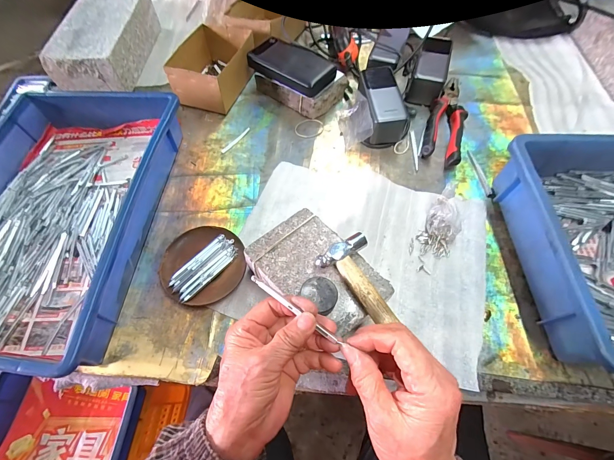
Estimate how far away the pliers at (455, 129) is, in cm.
49.5
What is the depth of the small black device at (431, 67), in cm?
53.0
